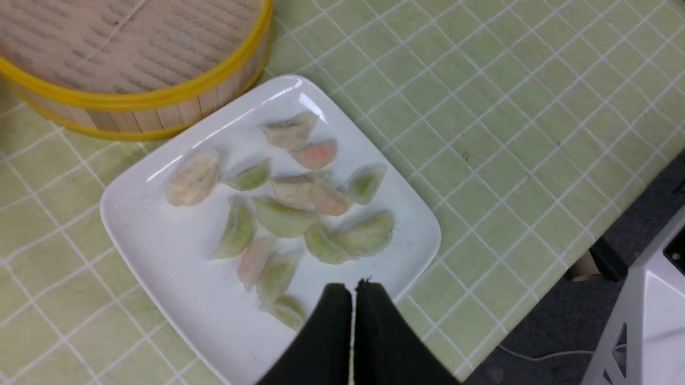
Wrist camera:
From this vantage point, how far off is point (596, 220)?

50.6 centimetres

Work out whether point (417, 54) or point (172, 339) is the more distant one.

point (417, 54)

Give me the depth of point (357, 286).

42.7 centimetres

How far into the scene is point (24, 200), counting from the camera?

41.2 centimetres

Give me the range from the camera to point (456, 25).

55.5 centimetres

